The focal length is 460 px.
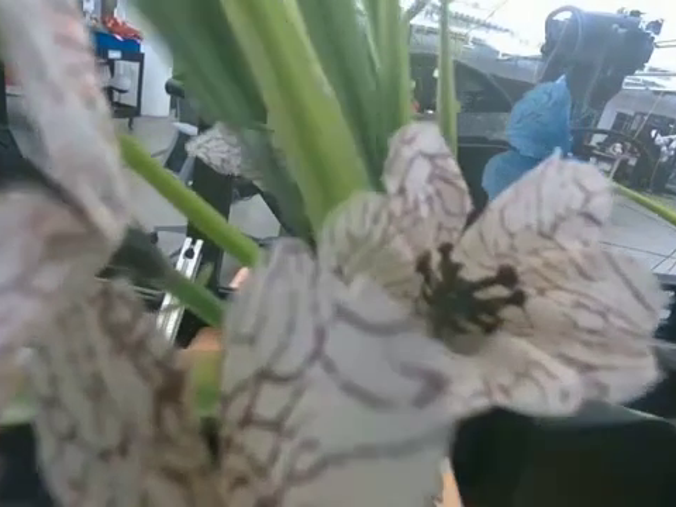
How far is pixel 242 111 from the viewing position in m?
0.102

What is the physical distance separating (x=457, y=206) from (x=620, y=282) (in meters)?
0.028

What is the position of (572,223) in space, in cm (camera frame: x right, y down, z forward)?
(3.8, -0.5, 7.2)

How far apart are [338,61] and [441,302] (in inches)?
2.26

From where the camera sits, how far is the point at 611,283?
68 mm

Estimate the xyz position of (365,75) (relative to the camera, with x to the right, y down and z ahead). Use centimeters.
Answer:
(0.6, -3.9, 10.0)

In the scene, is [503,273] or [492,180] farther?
[492,180]

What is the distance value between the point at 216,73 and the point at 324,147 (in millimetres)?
30

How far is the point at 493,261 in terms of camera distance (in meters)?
0.072

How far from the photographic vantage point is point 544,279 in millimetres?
70

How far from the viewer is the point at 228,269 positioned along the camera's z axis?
57.0cm

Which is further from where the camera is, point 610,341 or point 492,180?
point 492,180

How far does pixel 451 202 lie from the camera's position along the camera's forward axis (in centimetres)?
7.9

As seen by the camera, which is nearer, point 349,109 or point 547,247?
point 547,247

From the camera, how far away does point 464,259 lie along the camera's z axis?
0.074 m

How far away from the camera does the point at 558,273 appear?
7.0cm
